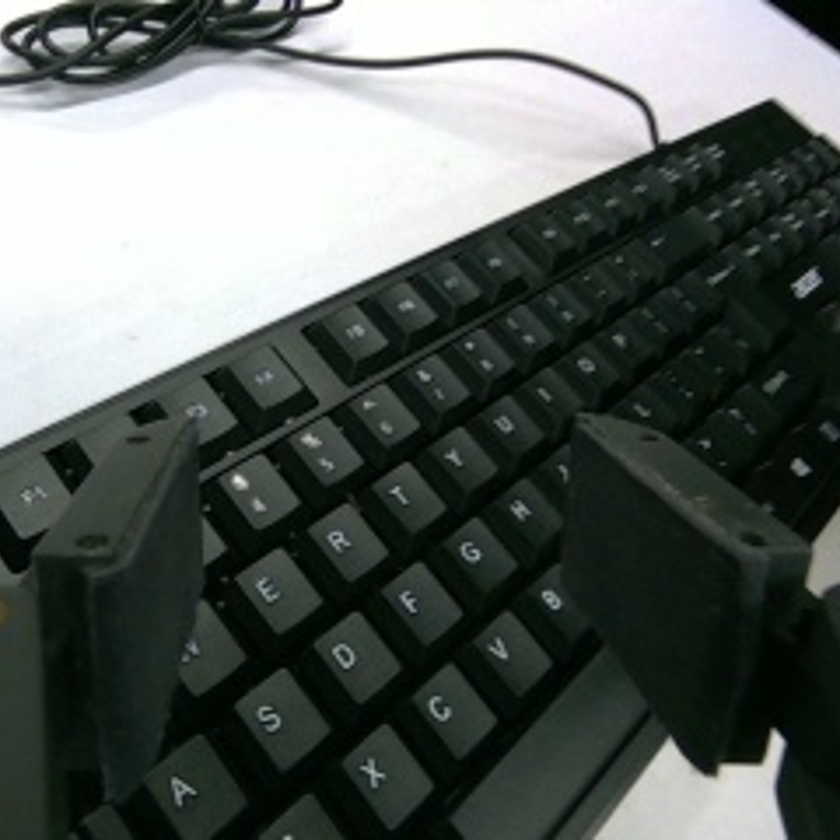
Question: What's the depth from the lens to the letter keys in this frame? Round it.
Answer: 17 cm.

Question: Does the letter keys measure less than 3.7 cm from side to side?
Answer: Yes.

